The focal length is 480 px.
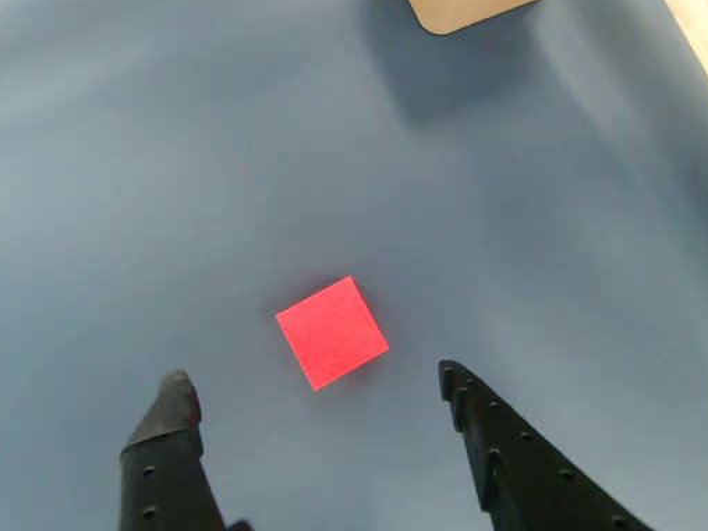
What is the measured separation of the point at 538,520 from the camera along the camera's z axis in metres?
0.076

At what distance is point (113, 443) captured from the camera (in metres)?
0.209

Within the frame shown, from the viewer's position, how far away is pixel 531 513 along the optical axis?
0.078 metres

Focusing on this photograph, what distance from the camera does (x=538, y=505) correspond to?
0.262 ft

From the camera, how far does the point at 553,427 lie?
0.216m

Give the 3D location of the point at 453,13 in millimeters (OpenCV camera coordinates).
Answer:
(48, -122, 234)

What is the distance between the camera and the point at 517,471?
0.088 metres

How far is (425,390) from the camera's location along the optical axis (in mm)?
218

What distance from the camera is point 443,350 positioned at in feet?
0.725

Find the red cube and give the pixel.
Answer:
(333,335)

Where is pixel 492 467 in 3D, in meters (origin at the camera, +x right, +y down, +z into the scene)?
(0.028, 0.041, 0.097)
